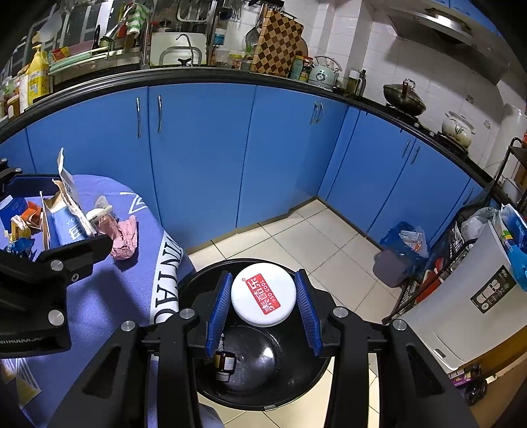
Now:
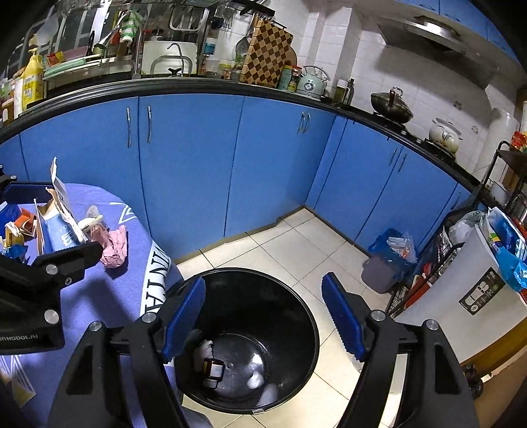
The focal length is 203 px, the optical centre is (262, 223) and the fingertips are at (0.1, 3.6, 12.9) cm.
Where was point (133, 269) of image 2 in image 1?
[144, 261]
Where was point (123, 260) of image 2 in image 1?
[133, 251]
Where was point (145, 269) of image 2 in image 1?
[156, 260]
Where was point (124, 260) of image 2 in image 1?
[134, 251]
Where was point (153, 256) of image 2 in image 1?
[164, 247]
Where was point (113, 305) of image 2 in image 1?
[122, 298]
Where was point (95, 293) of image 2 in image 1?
[103, 285]
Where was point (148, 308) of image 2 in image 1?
[159, 301]
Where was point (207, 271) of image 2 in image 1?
[220, 262]
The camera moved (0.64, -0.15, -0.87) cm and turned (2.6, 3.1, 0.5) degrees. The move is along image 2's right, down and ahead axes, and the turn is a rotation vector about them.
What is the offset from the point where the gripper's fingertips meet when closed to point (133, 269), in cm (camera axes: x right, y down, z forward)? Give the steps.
Match in image 1: (144, 261)
Lens distortion: too large to triangulate
Estimated depth ≈ 19.6 cm
Right of the camera ≈ -15.0 cm
Down from the camera ≈ 5.3 cm
Offset = (right, down, depth) − fingertips = (-15.0, 5.3, 19.6) − (0.1, 3.6, 12.9) = (-15.1, 1.7, 6.7) cm
Between the fingers? no
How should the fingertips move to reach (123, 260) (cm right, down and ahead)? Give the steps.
Match in image 1: (133, 251)
Lens distortion: too large to triangulate
Estimated depth ≈ 19.0 cm
Right of the camera ≈ -16.0 cm
Down from the camera ≈ 4.2 cm
Offset = (right, down, depth) − fingertips = (-16.0, 4.2, 19.0) − (0.1, 3.6, 12.9) = (-16.1, 0.6, 6.1) cm
Between the fingers? no
